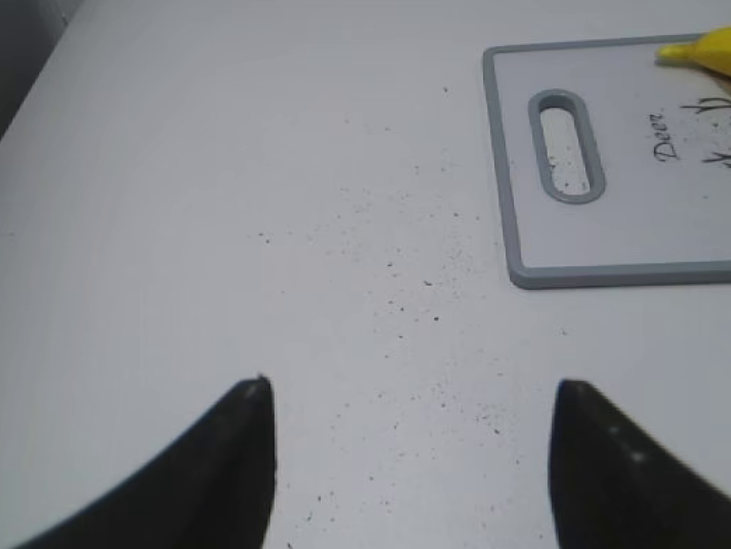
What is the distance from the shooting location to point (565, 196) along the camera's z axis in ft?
1.391

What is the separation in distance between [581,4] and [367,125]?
22.2 centimetres

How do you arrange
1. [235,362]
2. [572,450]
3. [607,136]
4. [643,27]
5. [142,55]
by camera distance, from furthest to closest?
[142,55] → [643,27] → [607,136] → [235,362] → [572,450]

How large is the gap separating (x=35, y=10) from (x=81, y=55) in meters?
0.145

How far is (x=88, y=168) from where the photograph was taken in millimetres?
497

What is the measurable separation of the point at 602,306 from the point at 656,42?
0.806ft

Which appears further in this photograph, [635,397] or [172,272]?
[172,272]

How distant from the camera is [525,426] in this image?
1.140ft

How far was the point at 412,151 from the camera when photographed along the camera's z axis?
47.5cm

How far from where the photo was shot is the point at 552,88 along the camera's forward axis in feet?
1.610

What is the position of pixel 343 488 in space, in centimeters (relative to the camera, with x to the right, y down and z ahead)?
(-1.0, 10.3, 34.0)

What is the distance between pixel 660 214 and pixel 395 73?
22.9 cm

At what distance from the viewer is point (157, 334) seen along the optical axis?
405 millimetres

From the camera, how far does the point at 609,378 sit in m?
0.358

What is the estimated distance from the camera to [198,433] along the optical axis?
98 millimetres

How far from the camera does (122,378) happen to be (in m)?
0.390

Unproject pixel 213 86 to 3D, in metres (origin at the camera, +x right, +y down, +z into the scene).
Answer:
(-0.118, -0.147, 0.541)

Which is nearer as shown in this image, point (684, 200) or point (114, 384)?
point (114, 384)

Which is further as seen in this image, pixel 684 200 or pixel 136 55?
pixel 136 55

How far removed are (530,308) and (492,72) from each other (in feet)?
0.687

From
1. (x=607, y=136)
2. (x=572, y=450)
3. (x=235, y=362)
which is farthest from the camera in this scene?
(x=607, y=136)

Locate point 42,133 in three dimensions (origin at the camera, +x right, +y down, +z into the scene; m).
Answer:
(-0.240, -0.105, 0.525)

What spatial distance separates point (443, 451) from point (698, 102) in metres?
0.306
